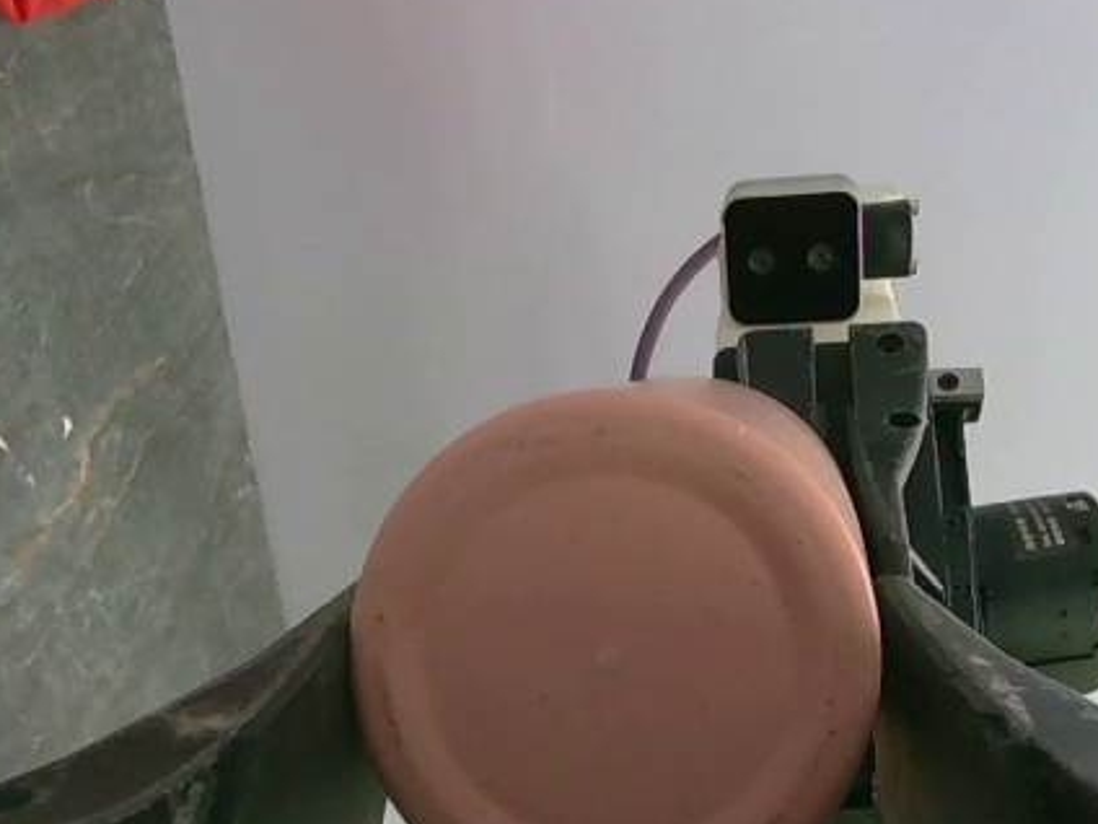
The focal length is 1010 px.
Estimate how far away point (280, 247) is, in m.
0.695
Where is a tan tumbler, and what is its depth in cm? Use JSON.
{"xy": [617, 623], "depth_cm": 11.0}
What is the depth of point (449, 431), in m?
0.733
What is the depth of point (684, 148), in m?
0.665
